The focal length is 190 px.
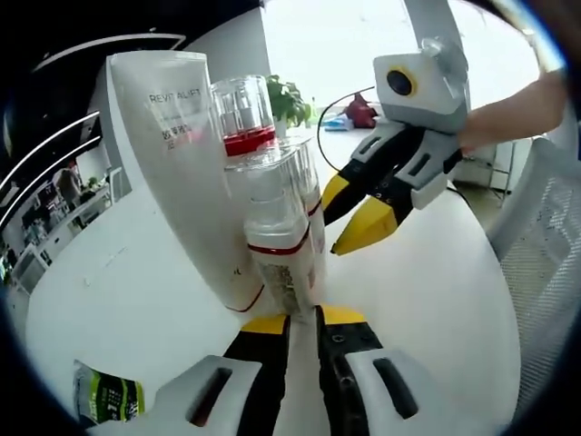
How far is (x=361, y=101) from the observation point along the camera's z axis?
912 mm

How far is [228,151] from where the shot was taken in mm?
105

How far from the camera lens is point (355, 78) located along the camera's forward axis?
166.5 centimetres

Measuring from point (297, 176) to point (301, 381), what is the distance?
0.126 metres

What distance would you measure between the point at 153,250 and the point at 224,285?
9.20 inches

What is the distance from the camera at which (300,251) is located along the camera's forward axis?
0.086 m

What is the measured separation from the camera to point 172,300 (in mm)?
161

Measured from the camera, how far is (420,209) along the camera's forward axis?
111 millimetres

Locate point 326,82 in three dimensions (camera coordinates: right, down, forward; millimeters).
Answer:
(357, -1552, 1788)

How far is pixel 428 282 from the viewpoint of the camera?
0.138 metres

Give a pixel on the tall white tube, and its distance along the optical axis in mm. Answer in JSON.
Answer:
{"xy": [186, 173], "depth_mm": 70}

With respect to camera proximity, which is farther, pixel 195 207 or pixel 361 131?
pixel 361 131

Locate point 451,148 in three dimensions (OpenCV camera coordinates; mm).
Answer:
(116, -51, 100)

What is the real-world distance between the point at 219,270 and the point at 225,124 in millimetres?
84

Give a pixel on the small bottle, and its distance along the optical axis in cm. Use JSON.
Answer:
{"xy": [281, 250], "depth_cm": 8.3}

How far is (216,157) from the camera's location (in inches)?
3.45

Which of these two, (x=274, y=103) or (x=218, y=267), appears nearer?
(x=218, y=267)

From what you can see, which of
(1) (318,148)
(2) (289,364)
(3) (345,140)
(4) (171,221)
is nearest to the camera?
(4) (171,221)

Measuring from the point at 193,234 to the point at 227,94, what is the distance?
0.084m
